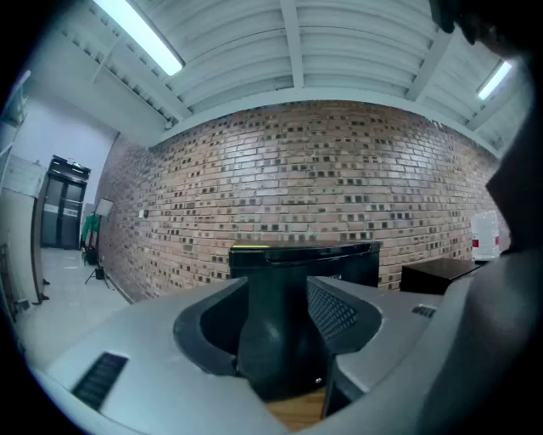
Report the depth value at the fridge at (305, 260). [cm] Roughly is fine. Estimated at 24 centimeters.
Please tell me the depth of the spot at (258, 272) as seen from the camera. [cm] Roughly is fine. It's about 22 centimeters away.
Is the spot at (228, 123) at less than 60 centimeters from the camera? No.
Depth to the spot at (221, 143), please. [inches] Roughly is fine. 42 inches from the camera.
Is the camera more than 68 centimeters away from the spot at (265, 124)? Yes.
